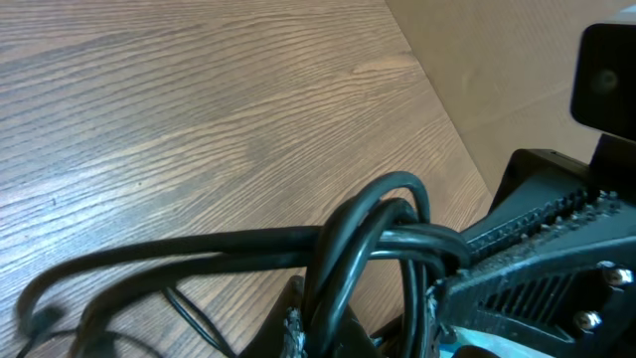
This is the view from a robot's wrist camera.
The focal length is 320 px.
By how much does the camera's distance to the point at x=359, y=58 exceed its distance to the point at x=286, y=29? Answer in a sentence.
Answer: It's 9.9 cm farther away.
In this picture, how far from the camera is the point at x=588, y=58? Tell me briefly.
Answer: Estimated at 12.4 cm.
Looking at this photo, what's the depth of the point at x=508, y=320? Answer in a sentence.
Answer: It's roughly 11.4 cm from the lens.
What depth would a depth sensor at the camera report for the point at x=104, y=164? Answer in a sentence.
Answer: It's about 29.6 cm away.
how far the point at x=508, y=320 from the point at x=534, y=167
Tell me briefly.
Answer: Estimated: 7.6 cm.
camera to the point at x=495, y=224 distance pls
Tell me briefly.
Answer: About 12.0 cm from the camera.
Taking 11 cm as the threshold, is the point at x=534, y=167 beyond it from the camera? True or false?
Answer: True.
